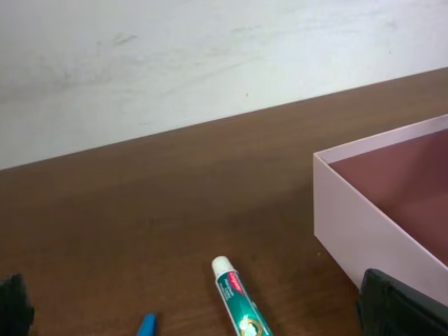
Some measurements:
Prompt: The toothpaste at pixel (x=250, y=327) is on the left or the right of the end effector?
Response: It's right for the toothpaste at pixel (x=250, y=327).

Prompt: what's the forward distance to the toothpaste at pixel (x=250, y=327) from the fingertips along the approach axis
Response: The toothpaste at pixel (x=250, y=327): 9.8 centimetres.

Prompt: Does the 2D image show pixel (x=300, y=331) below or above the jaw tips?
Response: Pixel (x=300, y=331) appears below the jaw tips in the 2D image.

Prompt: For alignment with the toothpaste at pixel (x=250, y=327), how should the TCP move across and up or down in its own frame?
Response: Move 3.9 centimetres right and 13.6 centimetres down.

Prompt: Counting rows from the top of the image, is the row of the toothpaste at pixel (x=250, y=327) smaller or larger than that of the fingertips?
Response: The row number is larger for the toothpaste at pixel (x=250, y=327).

